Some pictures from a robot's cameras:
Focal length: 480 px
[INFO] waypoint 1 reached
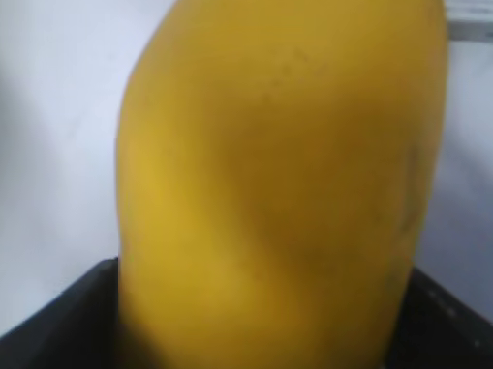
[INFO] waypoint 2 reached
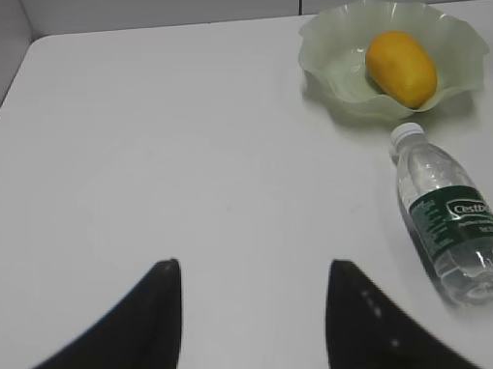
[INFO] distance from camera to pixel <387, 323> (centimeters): 8.8
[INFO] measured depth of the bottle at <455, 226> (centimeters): 36.0
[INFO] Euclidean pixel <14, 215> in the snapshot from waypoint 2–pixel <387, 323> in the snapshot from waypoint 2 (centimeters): 45.2
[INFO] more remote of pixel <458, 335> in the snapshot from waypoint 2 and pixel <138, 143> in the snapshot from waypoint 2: pixel <138, 143> in the snapshot from waypoint 2
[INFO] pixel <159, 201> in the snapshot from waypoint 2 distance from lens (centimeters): 46.6
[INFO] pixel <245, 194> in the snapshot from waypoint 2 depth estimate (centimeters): 46.7
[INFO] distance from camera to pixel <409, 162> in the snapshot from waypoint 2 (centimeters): 42.8
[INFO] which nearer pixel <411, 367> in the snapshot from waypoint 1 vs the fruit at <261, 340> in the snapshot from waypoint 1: fruit at <261, 340> in the snapshot from waypoint 1
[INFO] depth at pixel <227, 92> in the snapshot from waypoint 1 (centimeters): 7.0
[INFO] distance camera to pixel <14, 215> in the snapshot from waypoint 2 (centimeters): 46.4
